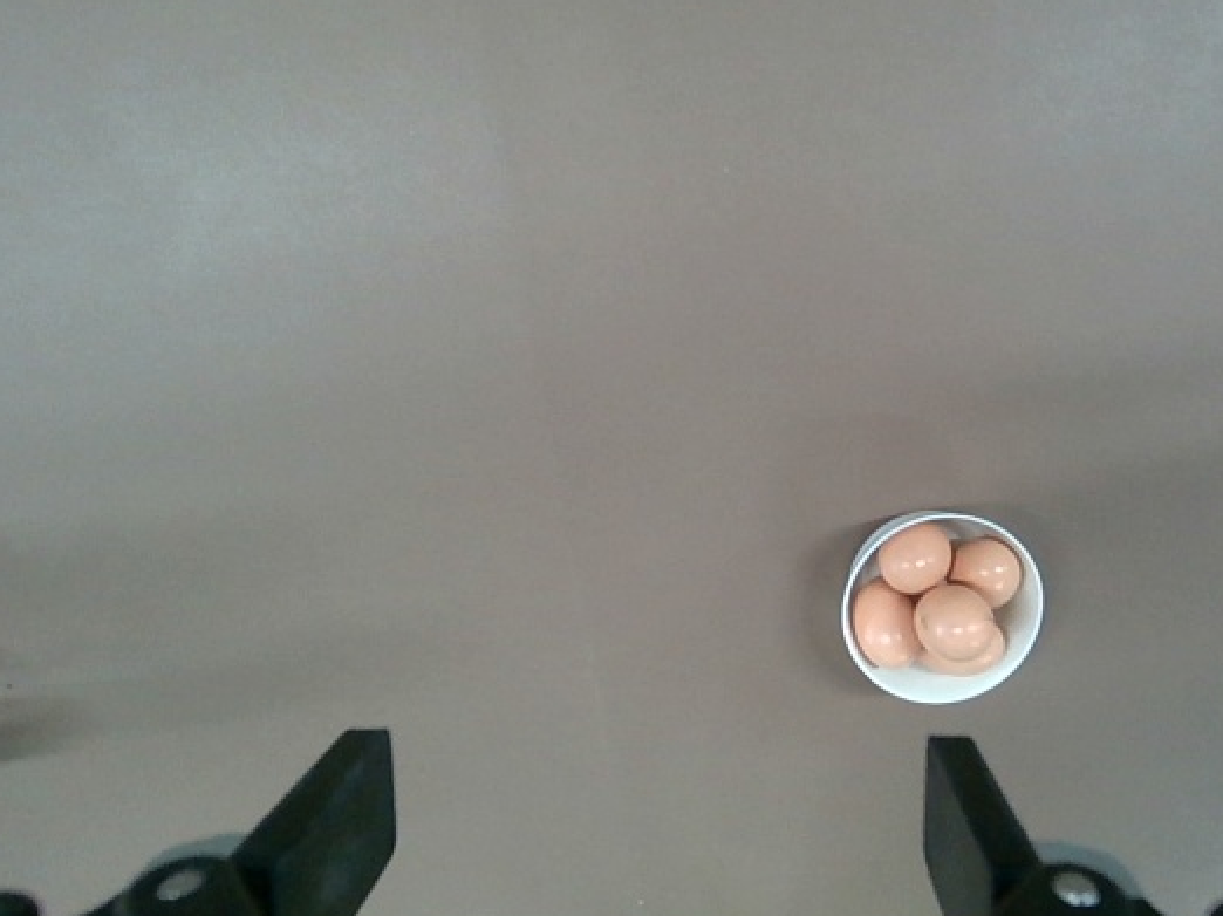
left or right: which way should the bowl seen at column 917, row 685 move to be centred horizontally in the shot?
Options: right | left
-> left
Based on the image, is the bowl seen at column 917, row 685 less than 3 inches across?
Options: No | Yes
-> No
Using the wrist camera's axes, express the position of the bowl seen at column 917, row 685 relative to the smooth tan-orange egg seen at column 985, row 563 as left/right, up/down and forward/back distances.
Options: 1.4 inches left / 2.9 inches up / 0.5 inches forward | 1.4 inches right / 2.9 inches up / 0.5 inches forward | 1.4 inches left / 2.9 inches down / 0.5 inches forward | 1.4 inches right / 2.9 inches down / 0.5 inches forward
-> 1.4 inches left / 2.9 inches down / 0.5 inches forward
